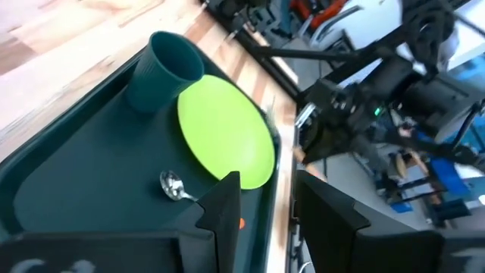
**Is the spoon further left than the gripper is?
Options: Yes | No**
Yes

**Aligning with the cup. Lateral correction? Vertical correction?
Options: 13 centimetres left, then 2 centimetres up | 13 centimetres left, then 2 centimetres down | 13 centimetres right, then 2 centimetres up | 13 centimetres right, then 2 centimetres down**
13 centimetres left, then 2 centimetres up

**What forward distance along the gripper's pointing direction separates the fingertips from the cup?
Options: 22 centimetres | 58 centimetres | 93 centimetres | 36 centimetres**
22 centimetres

